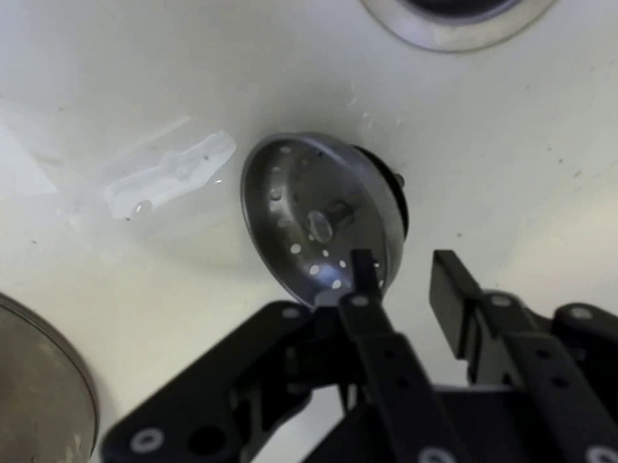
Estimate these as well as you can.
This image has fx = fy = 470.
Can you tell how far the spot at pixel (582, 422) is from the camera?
2.9 in or so.
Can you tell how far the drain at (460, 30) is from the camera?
7.9 in or so.
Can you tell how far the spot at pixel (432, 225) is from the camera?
9.7 in or so.
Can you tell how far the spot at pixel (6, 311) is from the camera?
8.7 in or so.
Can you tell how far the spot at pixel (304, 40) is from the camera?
7.5 in or so.
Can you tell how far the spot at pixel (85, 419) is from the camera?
9.8 in or so.
